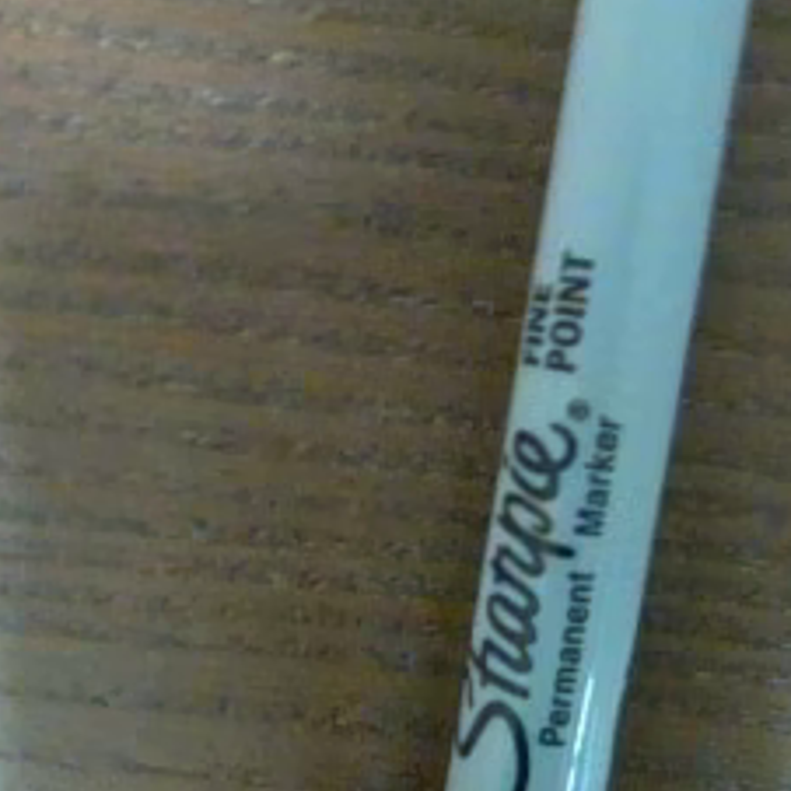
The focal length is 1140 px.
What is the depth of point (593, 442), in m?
0.076
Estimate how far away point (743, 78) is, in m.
0.082
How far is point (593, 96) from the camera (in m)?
0.073
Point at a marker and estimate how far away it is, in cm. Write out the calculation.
Position in the image: (600, 344)
Opposite edges: (488, 536), (646, 564)
Size in the image = sqrt((646 - 488)^2 + (564 - 536)^2) = 160 px
Actual size: about 1.1 cm
Distance = focal length * actual size / size in the image = 1140 * 1.1 / 160 = 7.8 cm
